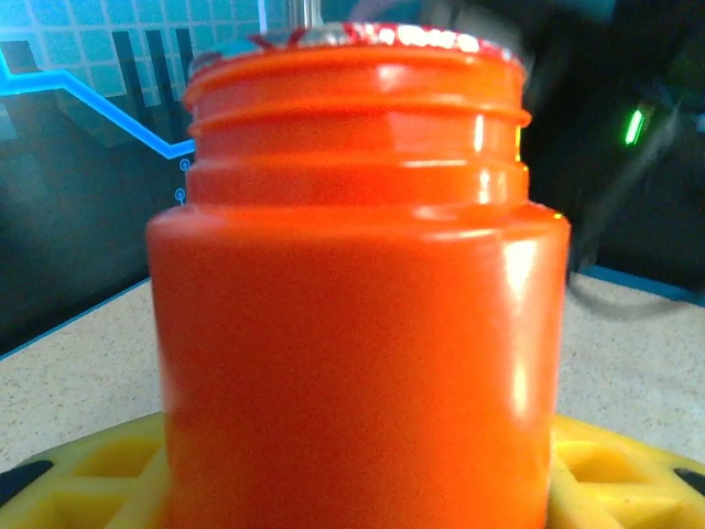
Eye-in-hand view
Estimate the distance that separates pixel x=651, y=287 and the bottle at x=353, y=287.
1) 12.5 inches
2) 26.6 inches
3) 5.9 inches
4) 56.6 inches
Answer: 2
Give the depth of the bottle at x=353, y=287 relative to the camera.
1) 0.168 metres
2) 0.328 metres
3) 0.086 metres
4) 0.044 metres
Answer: 4
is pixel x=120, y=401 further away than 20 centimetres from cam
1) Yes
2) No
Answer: 1
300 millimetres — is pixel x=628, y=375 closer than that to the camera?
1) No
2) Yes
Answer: 1
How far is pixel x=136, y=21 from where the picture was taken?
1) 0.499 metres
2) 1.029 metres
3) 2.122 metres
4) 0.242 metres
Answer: 1
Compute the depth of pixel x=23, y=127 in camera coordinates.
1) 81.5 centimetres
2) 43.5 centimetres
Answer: 2
